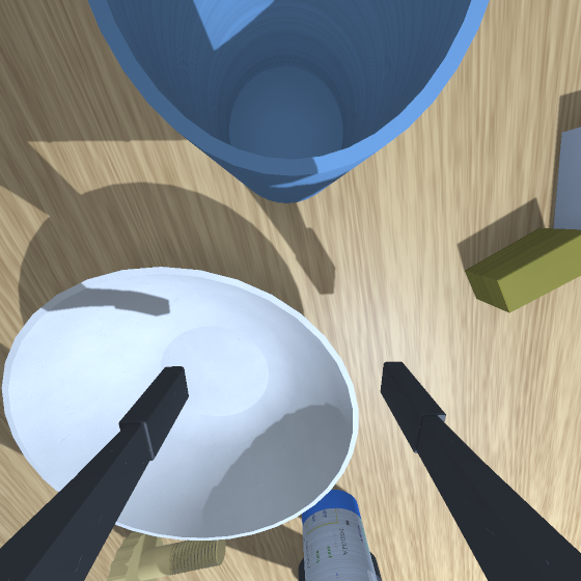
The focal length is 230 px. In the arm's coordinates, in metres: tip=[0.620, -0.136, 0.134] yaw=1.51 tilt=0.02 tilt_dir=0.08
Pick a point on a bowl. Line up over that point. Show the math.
Bowl: at (233, 420)
Spot straight below the gripper: (284, 340)
Gap right in the image: about -0.043 m
Gap up in the image: about -0.079 m
Image right, in the arm's axes = (cos(yaw), sin(yaw)) = (cos(1.51), sin(1.51)) = (0.061, 0.998)
Image up, in the arm's axes = (-sin(yaw), cos(yaw)) = (-0.998, 0.061)
Move = gap right * image right + gap up * image up = -0.043 * (0.061, 0.998) + (-0.079) * (-0.998, 0.061) = (0.076, -0.048) m
Target = tip + move = (0.620, -0.136) + (0.076, -0.048) = (0.696, -0.184) m
Length of the move = sqrt(0.076^2 + (-0.048)^2) = 0.090 m
Lined up to begin with (within 0.02 m)? 0.090 >= 0.02, so no
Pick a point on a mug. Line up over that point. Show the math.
Mug: at (288, 77)
Spot straight below the gripper: (284, 340)
Gap right in the image: about 0.004 m
Gap up in the image: about 0.148 m
Image right, in the arm's axes = (cos(yaw), sin(yaw)) = (cos(1.51), sin(1.51)) = (0.061, 0.998)
Image up, in the arm's axes = (-sin(yaw), cos(yaw)) = (-0.998, 0.061)
Move = gap right * image right + gap up * image up = 0.004 * (0.061, 0.998) + 0.148 * (-0.998, 0.061) = (-0.147, 0.013) m
Target = tip + move = (0.620, -0.136) + (-0.147, 0.013) = (0.473, -0.123) m
Length of the move = sqrt((-0.147)^2 + 0.013^2) = 0.148 m
Lined up to begin with (within 0.02 m)? 0.148 >= 0.02, so no
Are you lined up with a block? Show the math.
Block: at (527, 268)
Spot straight below the gripper: (284, 340)
Gap right in the image: about 0.138 m
Gap up in the image: about 0.048 m
Image right, in the arm's axes = (cos(yaw), sin(yaw)) = (cos(1.51), sin(1.51)) = (0.061, 0.998)
Image up, in the arm's axes = (-sin(yaw), cos(yaw)) = (-0.998, 0.061)
Move = gap right * image right + gap up * image up = 0.138 * (0.061, 0.998) + 0.048 * (-0.998, 0.061) = (-0.039, 0.141) m
Target = tip + move = (0.620, -0.136) + (-0.039, 0.141) = (0.581, 0.005) m
Length of the move = sqrt((-0.039)^2 + 0.141^2) = 0.146 m
Lined up (within 0.02 m)? 0.146 >= 0.02, so no
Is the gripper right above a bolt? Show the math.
Bolt: at (163, 559)
Spot straight below the gripper: (284, 340)
Gap right in the image: about -0.111 m
Gap up in the image: about -0.209 m
Image right, in the arm's axes = (cos(yaw), sin(yaw)) = (cos(1.51), sin(1.51)) = (0.061, 0.998)
Image up, in the arm's axes = (-sin(yaw), cos(yaw)) = (-0.998, 0.061)
Move = gap right * image right + gap up * image up = -0.111 * (0.061, 0.998) + (-0.209) * (-0.998, 0.061) = (0.202, -0.124) m
Target = tip + move = (0.620, -0.136) + (0.202, -0.124) = (0.822, -0.260) m
Length of the move = sqrt(0.202^2 + (-0.124)^2) = 0.237 m
Lined up (within 0.02 m)? 0.237 >= 0.02, so no
